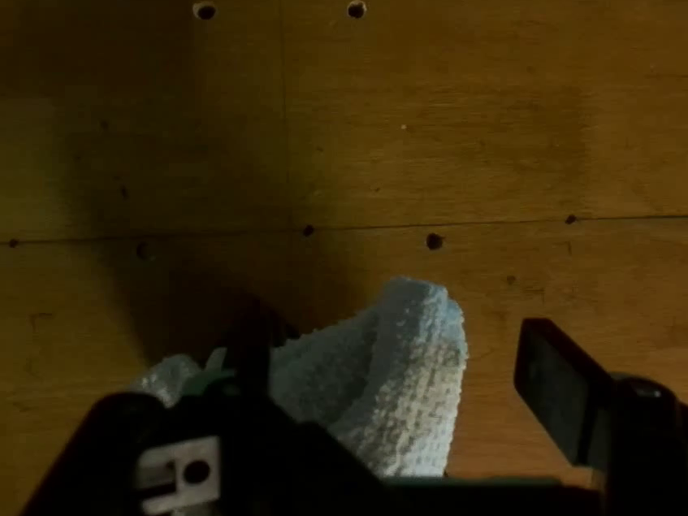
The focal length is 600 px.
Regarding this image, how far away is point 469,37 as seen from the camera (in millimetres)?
334

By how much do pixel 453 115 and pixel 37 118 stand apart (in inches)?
8.84

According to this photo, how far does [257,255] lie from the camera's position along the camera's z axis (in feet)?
1.064

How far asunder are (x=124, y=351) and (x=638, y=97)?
12.48 inches

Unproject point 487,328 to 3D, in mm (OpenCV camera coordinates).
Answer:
(80, 40, 344)

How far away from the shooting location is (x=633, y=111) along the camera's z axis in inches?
13.73

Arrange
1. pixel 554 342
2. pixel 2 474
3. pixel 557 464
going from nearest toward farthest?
1. pixel 554 342
2. pixel 2 474
3. pixel 557 464

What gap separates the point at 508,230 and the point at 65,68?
0.840ft

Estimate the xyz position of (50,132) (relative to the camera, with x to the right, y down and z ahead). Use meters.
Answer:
(-0.156, -0.067, 0.306)

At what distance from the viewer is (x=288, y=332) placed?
32.5 centimetres

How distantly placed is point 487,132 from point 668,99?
0.104 metres

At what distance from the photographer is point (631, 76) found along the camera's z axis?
0.347 metres

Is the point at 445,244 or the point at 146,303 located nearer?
the point at 146,303

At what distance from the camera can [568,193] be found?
34.6 cm

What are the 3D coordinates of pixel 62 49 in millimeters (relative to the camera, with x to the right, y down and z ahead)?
(-149, -111, 305)

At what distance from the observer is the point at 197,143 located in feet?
1.040

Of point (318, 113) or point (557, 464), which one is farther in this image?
point (557, 464)

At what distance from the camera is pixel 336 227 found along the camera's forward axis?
1.081ft

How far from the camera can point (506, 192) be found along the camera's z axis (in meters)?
0.341

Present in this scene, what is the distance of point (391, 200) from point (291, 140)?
0.211 ft

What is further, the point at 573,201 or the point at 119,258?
the point at 573,201

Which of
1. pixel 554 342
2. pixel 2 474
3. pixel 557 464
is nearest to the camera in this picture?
pixel 554 342

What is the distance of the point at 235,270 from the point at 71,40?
0.491ft
